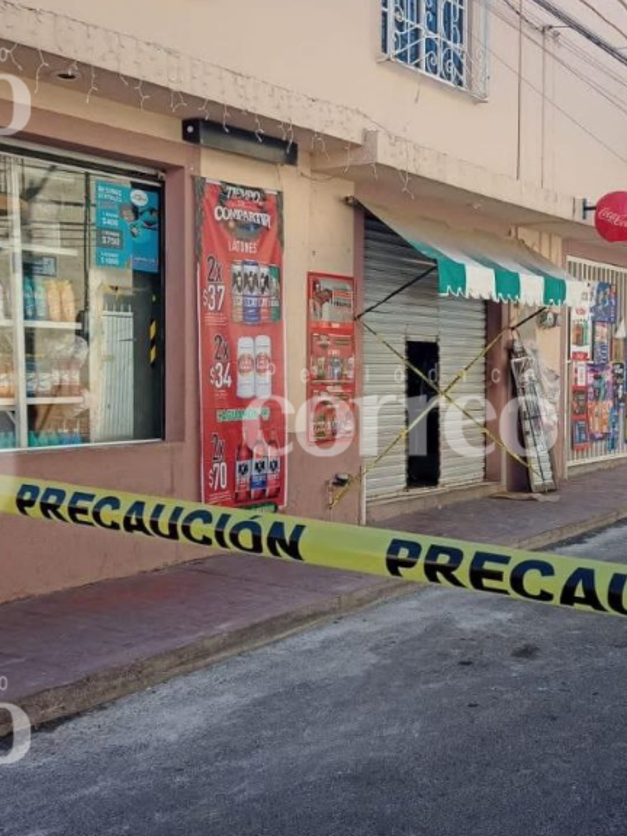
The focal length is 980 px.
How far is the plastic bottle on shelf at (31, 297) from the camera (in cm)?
736.7
